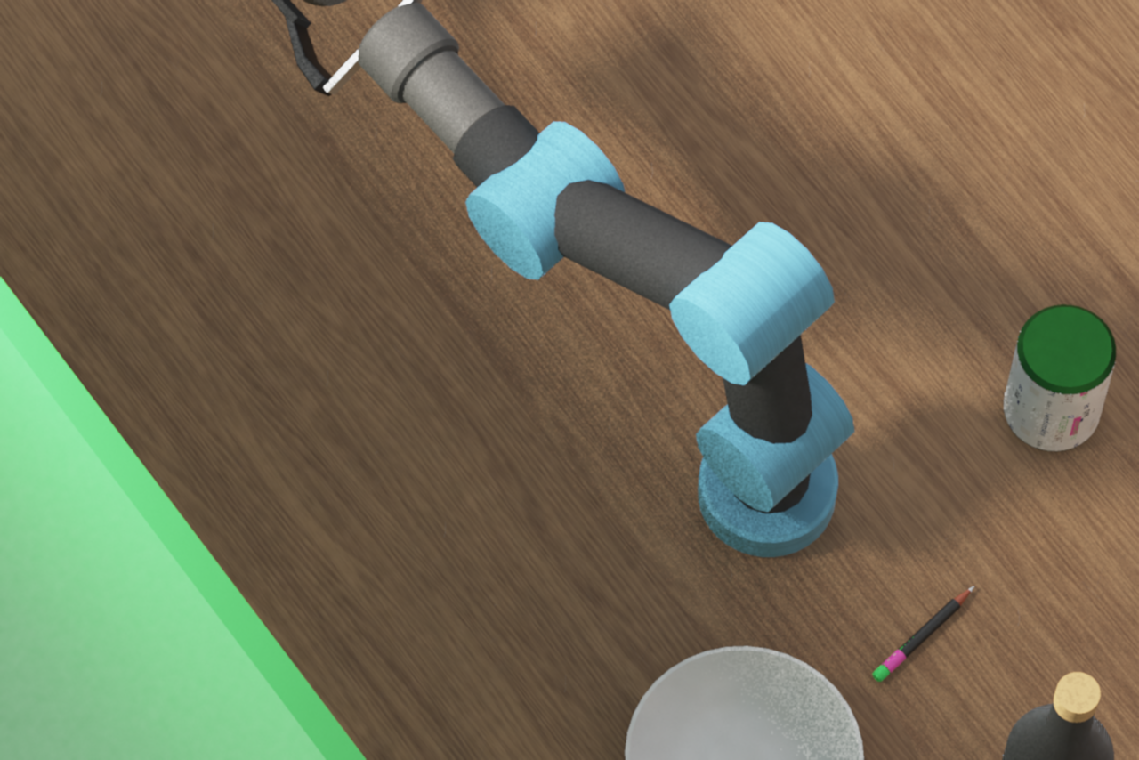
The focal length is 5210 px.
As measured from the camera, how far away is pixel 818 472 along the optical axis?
3895mm

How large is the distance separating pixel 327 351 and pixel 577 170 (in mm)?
316

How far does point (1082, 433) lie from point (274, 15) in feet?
2.358

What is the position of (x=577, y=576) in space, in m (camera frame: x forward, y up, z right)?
(3.893, -0.147, 0.006)

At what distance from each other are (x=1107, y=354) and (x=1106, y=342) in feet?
0.034

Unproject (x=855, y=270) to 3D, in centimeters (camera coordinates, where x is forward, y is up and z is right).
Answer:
(400.8, 8.5, 22.0)

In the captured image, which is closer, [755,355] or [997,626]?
[755,355]

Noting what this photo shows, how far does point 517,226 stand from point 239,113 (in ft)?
1.317

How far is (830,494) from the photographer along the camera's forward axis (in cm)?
388.8

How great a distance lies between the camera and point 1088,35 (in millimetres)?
4101

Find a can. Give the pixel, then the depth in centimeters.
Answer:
(1059, 377), 385.0 centimeters

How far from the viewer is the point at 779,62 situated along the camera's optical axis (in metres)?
4.084

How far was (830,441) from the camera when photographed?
3806 millimetres

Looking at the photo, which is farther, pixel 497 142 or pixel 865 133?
pixel 865 133

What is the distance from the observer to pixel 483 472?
3.927 meters

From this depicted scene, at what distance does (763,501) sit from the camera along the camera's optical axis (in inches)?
149.85

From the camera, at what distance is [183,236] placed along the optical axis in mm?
4007
